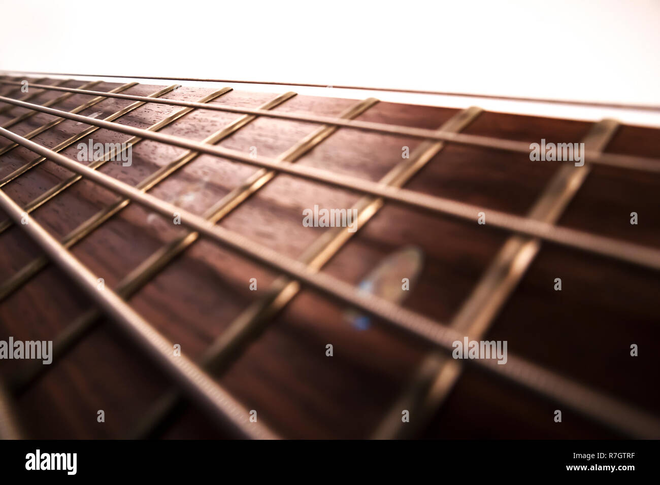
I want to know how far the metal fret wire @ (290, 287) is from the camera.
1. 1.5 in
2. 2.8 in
1.
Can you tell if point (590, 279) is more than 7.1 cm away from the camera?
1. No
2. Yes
1.
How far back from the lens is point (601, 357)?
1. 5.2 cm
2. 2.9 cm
2.
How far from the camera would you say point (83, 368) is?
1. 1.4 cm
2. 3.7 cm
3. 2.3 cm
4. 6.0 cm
2.
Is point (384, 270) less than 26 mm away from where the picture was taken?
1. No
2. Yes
1.
